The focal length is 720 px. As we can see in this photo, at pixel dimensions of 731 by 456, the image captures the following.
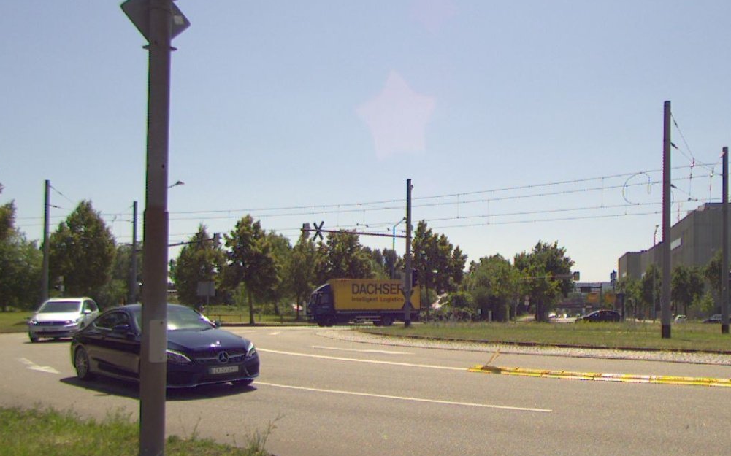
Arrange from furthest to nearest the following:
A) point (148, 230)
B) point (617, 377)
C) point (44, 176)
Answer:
point (44, 176) > point (617, 377) > point (148, 230)

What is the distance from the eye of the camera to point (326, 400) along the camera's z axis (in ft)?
32.3

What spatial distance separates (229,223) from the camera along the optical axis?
65.4m

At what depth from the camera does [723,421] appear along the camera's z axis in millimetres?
7966

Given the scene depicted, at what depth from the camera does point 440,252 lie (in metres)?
73.4

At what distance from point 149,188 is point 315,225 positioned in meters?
40.6

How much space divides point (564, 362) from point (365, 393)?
223 inches

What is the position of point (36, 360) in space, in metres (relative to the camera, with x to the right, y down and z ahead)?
(-7.17, 2.82, 16.18)

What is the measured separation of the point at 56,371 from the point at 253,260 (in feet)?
160

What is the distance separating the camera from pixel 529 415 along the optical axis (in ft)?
27.4

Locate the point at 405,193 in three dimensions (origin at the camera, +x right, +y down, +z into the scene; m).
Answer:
(2.48, -1.95, 43.95)

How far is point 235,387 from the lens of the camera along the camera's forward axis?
1155 centimetres

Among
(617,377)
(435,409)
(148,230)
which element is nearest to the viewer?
(148,230)

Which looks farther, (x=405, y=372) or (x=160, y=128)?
(x=405, y=372)

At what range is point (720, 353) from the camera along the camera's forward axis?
15990 millimetres

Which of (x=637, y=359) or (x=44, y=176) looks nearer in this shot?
(x=637, y=359)

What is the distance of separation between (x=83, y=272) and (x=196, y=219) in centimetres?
1306

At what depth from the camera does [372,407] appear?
9451 mm

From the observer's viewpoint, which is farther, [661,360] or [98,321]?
[661,360]

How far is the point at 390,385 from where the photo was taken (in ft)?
36.8

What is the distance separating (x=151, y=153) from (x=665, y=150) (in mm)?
24799

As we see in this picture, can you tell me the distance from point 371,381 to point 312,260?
5788cm

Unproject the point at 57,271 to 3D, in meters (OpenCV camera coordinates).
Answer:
(-22.33, 3.13, 54.14)
